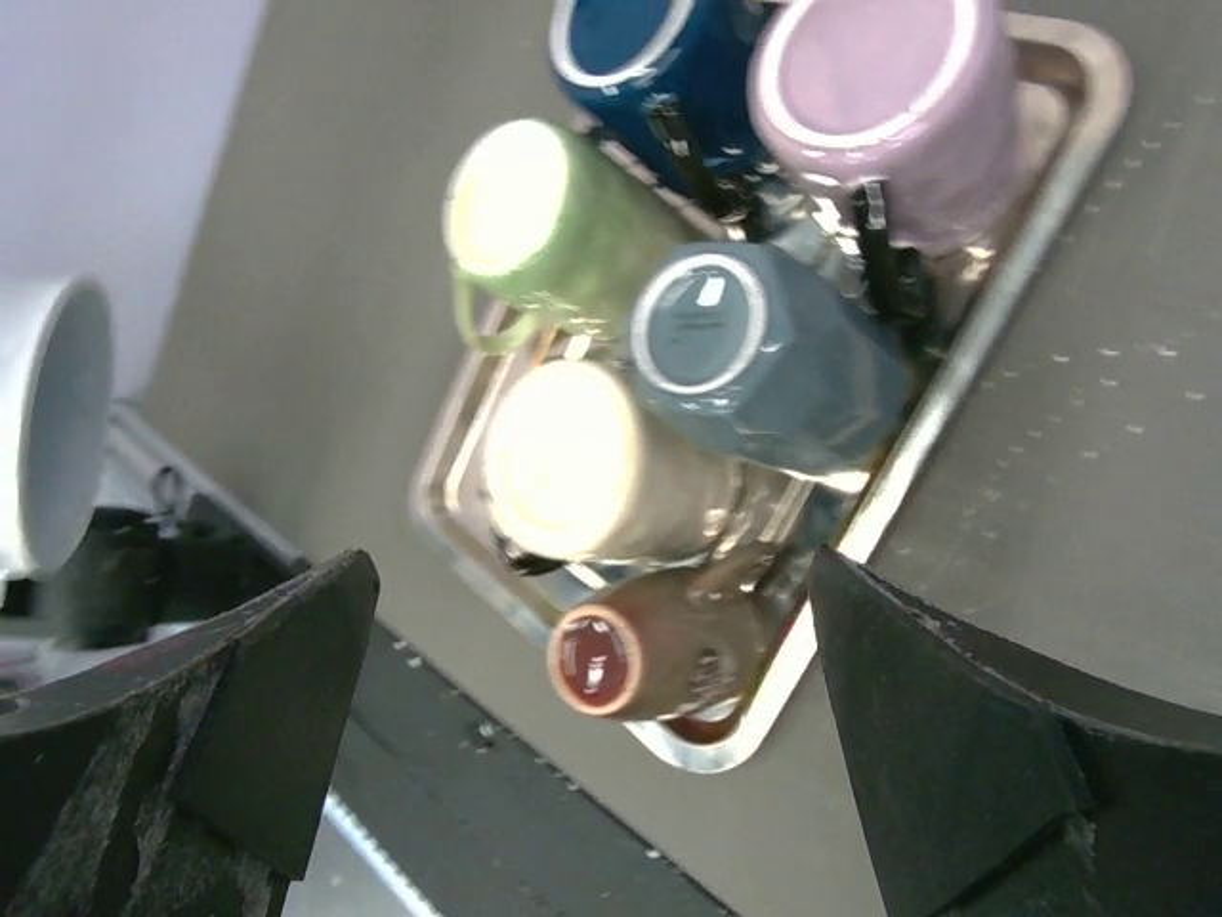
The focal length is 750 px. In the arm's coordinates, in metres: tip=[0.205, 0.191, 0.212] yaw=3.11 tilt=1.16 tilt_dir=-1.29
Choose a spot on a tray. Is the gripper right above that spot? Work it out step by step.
Tray: at (993, 325)
Where the gripper would land: (865, 589)
Gap right in the image ≈ 0.059 m
Gap up in the image ≈ 0.100 m
Image right, in the arm's axes = (cos(yaw), sin(yaw)) = (cos(3.11), sin(3.11)) = (-1.000, 0.032)
Image up, in the arm's axes = (-sin(yaw), cos(yaw)) = (-0.032, -1.000)
Move = gap right × image right + gap up × image up = 0.059 × (-1.000, 0.032) + 0.100 × (-0.032, -1.000) = (-0.062, -0.098) m
New position = tip + move = (0.205, 0.191) + (-0.062, -0.098) = (0.143, 0.093) m
Distance to move = √((-0.062)² + (-0.098)²) = 0.116 m
Lined up (within 0.02 m)? 0.116 ≥ 0.02, so no
